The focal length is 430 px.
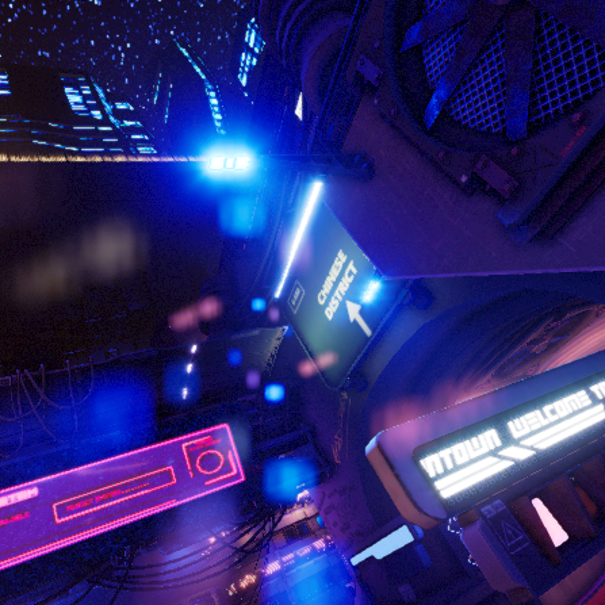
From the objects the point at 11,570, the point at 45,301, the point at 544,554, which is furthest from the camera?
the point at 45,301

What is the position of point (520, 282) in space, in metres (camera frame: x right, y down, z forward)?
(5.67, -0.45, 12.07)

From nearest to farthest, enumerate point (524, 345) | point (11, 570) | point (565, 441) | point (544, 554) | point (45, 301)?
1. point (544, 554)
2. point (565, 441)
3. point (11, 570)
4. point (524, 345)
5. point (45, 301)

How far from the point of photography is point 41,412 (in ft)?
48.4

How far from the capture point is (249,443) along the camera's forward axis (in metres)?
19.1

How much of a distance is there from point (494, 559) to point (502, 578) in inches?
5.9

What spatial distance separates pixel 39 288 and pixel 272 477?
64.7m

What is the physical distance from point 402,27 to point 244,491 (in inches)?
669

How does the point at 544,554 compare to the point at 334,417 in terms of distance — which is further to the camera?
the point at 334,417

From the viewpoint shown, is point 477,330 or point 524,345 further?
point 524,345

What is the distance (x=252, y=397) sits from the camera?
68.0 feet

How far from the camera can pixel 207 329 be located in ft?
90.0

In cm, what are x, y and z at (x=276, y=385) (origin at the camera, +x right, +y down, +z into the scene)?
(-135, 421, 2131)

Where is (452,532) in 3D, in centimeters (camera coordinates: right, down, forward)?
(673, 1048, 1935)

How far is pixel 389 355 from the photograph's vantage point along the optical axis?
1656cm

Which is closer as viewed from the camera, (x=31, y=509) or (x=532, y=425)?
(x=532, y=425)

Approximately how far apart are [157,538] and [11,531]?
5155 millimetres

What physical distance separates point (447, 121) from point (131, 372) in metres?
13.4

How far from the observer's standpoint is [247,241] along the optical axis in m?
56.6

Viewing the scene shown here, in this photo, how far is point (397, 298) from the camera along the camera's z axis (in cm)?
1495

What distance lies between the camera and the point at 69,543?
47.3 ft

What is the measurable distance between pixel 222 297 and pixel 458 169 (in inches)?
872

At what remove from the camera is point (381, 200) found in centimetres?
878
